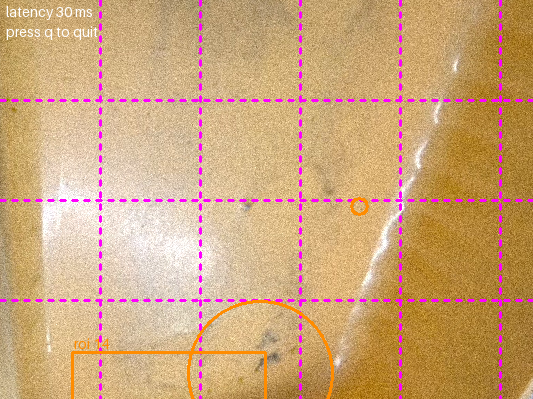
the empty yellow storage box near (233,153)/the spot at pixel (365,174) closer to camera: the empty yellow storage box near (233,153)
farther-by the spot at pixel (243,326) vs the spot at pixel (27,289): 5.1 cm
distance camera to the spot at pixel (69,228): 14.0 cm
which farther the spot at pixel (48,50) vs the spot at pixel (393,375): the spot at pixel (393,375)
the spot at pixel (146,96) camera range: 13.3 cm
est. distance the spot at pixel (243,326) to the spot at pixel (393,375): 6.8 cm
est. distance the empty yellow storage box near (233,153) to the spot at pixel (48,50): 5.8 cm
